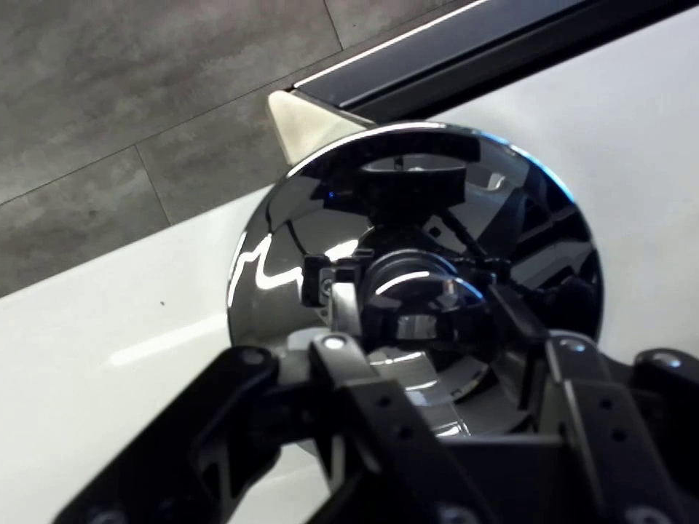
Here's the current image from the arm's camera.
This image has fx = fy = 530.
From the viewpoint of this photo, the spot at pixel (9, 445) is 237 millimeters away.
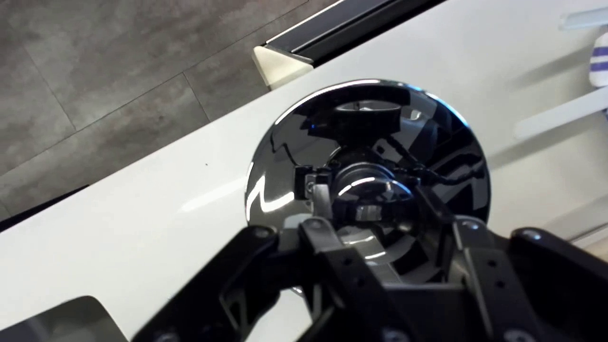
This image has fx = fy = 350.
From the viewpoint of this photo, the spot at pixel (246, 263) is 102 millimeters away.
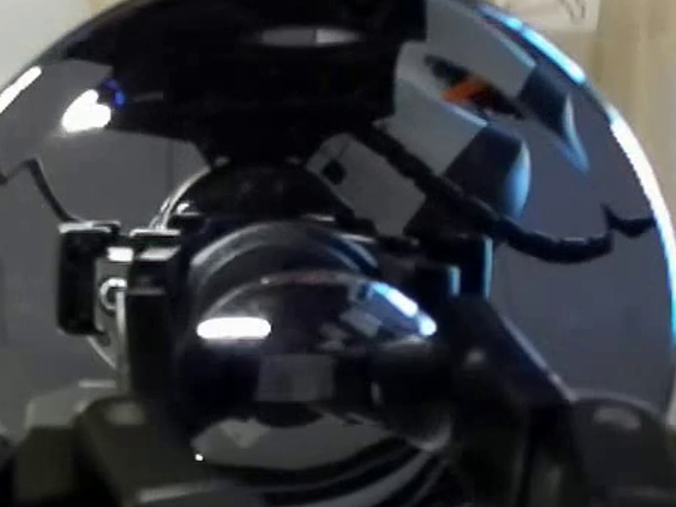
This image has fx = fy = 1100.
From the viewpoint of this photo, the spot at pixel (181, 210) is 183 millimeters away.
